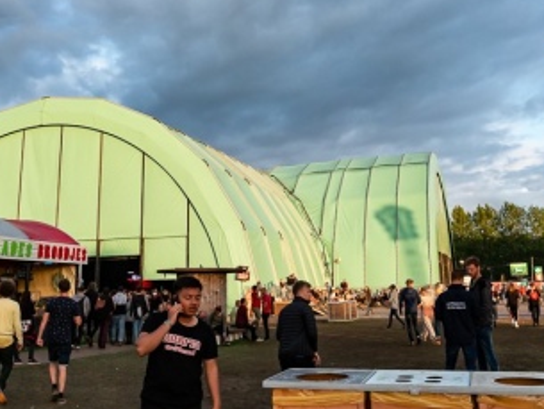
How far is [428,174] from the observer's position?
46.2m

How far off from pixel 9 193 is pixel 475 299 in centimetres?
2611

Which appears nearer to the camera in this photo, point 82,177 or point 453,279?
point 453,279

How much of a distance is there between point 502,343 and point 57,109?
73.5 ft

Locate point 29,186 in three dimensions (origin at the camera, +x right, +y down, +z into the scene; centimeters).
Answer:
(-1184, -96, 3028)

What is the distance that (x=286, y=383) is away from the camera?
4791 mm

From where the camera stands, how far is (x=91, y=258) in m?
29.3

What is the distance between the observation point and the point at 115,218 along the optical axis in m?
28.8

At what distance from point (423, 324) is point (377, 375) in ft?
57.5

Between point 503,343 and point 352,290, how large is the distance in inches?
1001

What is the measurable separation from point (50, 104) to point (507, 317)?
90.5 ft

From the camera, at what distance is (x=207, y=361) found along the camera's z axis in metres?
5.16

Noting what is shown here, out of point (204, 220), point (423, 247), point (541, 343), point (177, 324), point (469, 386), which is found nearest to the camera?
point (469, 386)

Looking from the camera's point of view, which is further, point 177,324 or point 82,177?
point 82,177

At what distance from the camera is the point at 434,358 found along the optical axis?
15.1 m

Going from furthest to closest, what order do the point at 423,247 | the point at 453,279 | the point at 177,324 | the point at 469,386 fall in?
1. the point at 423,247
2. the point at 453,279
3. the point at 177,324
4. the point at 469,386

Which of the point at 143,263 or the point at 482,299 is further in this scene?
the point at 143,263

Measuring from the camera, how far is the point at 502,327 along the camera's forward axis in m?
26.2

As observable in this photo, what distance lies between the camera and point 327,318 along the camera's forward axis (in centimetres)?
3429

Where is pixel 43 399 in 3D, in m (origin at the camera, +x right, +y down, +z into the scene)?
(-3.97, 3.34, 11.18)

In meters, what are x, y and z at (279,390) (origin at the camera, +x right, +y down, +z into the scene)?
(0.06, 1.38, 4.81)

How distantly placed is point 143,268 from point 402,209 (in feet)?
74.9

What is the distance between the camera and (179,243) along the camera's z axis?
2785cm
